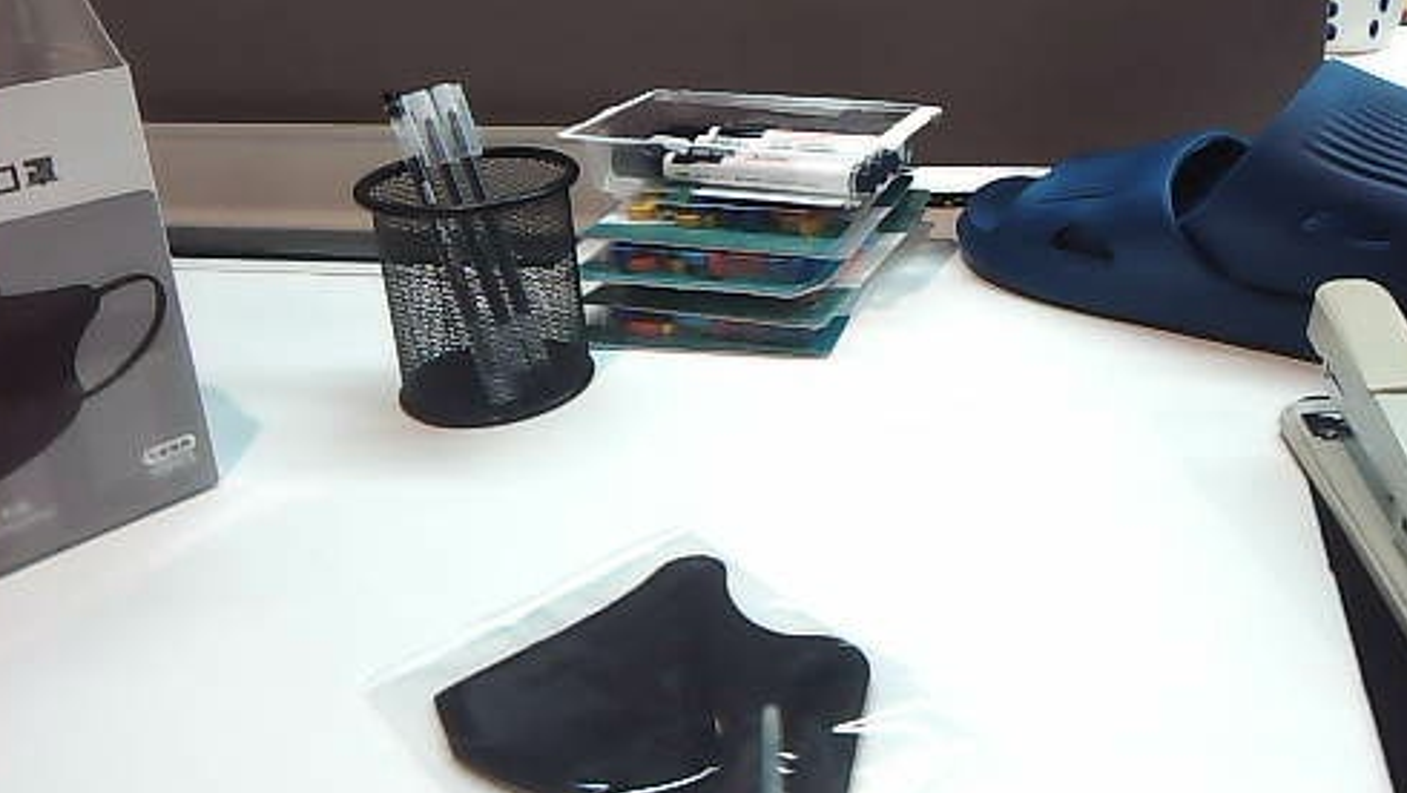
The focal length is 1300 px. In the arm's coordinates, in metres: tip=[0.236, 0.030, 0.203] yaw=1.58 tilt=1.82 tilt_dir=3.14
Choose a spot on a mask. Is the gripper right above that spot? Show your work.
Mask: pixel (658, 691)
Going straight down, the gripper lands: below the image
Offset right in the image: about -0.076 m
Offset up in the image: about 0.250 m
Image right, in the arm's axes = (cos(yaw), sin(yaw)) = (cos(1.58), sin(1.58)) = (-0.009, 1.000)
Image up, in the arm's axes = (-sin(yaw), cos(yaw)) = (-1.000, -0.009)
Move = offset right * image right + offset up * image up = -0.076 * (-0.009, 1.000) + 0.250 * (-1.000, -0.009) = (-0.249, -0.078) m
New position = tip + move = (0.236, 0.030) + (-0.249, -0.078) = (-0.013, -0.048) m
Distance to move = sqrt((-0.249)^2 + (-0.078)^2) = 0.261 m
Lined up (within 0.02 m)? 0.261 >= 0.02, so no
